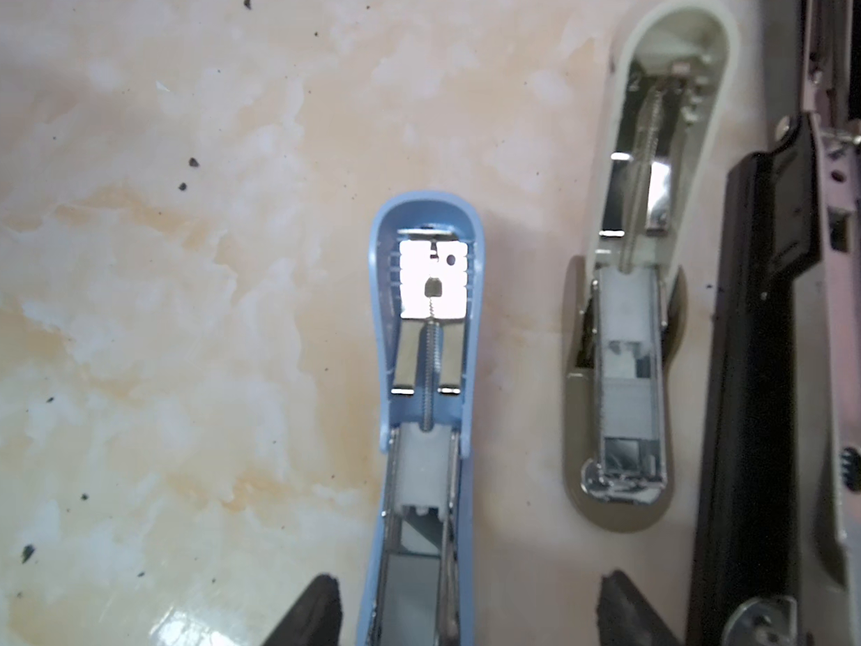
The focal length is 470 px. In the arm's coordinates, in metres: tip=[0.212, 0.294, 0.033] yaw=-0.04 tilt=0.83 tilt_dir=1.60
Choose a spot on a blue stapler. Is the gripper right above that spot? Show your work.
Blue stapler: pixel (420, 421)
Where the gripper would land: (464, 589)
Gap right in the picture ≈ -0.010 m
Gap up in the picture ≈ 0.037 m
Picture right, in the arm's axes = (cos(yaw), sin(yaw)) = (cos(-0.04), sin(-0.04)) = (0.999, -0.040)
Picture up, in the arm's axes = (-sin(yaw), cos(yaw)) = (0.040, 0.999)
Move = gap right * picture right + gap up * picture up = -0.010 * (0.999, -0.040) + 0.037 * (0.040, 0.999) = (-0.009, 0.037) m
Goal = tip + move = (0.212, 0.294) + (-0.009, 0.037) = (0.203, 0.331) m
Length of the move = sqrt((-0.009)^2 + 0.037^2) = 0.038 m
Lined up (within 0.02 m)? 0.038 >= 0.02, so no
